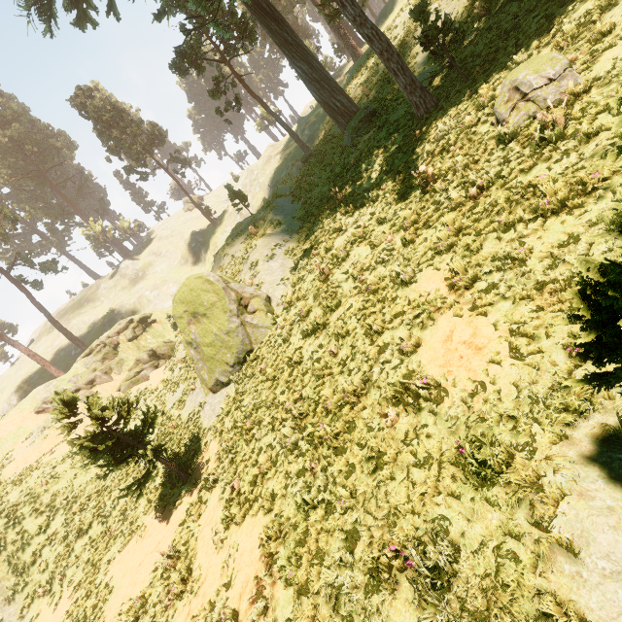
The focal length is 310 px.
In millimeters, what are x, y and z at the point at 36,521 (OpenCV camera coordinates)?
(-15270, 11702, 17297)

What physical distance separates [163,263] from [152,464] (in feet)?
169

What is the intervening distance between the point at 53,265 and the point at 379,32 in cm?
5067

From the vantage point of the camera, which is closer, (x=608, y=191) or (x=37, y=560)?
(x=608, y=191)

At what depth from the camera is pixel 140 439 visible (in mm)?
12617

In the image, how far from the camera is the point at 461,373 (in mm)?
5121

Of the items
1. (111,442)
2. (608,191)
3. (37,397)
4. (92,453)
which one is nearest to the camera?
(608,191)

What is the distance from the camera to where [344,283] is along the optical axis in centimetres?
1105

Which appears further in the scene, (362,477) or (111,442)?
(111,442)

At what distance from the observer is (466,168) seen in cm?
896

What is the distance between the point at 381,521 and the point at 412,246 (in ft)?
22.9

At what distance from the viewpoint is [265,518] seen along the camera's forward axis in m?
7.49

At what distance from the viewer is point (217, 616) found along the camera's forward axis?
6656 mm

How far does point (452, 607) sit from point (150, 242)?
77.0 meters

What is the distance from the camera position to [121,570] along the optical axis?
12.1m

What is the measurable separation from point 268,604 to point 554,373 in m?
6.16

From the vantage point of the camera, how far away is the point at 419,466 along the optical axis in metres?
4.76

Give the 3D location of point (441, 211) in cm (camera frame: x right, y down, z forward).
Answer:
(369, -282, 879)

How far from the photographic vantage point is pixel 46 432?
91.5 feet

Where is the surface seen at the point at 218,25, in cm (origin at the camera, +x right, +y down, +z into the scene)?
(-508, -1561, 1702)

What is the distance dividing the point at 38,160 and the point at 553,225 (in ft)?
302

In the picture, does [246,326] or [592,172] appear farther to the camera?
[246,326]

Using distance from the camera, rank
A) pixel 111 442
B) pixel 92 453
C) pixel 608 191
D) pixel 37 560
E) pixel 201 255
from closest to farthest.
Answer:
1. pixel 608 191
2. pixel 92 453
3. pixel 111 442
4. pixel 37 560
5. pixel 201 255
